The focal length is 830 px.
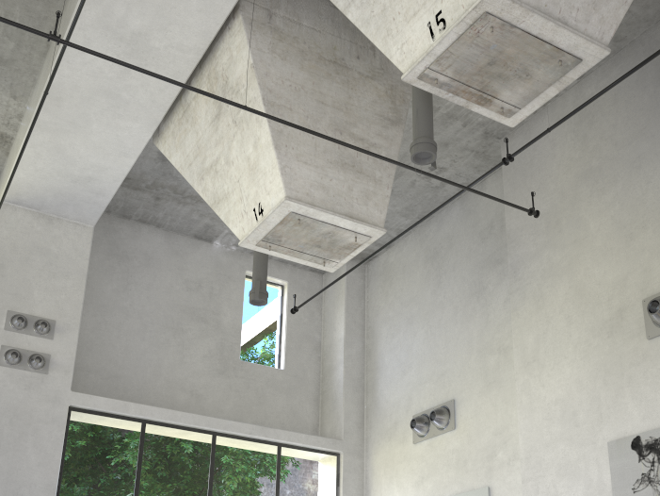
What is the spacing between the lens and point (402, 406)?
1316cm

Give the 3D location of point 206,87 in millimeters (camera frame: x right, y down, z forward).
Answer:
(-1413, -1813, 9749)

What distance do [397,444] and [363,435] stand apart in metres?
1.04

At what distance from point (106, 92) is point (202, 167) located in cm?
149

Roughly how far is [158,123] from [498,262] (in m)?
5.12

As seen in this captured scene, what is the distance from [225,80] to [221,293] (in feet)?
19.2

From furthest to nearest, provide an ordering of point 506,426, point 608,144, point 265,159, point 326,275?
point 326,275 → point 506,426 → point 608,144 → point 265,159

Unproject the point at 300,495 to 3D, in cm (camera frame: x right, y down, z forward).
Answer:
(-144, 1216, 3968)

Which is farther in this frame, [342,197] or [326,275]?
[326,275]

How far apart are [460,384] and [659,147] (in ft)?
14.4

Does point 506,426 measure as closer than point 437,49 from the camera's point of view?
No

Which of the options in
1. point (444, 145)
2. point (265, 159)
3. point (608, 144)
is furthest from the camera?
point (444, 145)

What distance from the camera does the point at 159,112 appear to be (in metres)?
10.4

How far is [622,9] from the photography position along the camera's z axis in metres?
6.63

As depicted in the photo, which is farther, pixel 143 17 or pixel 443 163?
pixel 443 163

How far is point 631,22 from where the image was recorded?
1006 cm

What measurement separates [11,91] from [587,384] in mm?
8280

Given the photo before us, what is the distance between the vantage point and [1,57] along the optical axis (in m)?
10.8

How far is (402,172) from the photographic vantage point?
12818mm

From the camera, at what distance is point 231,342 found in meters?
14.2

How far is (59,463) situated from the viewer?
36.5ft

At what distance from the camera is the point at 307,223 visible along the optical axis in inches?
341

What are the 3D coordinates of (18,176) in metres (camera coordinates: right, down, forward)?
(-4.37, -0.99, 11.75)
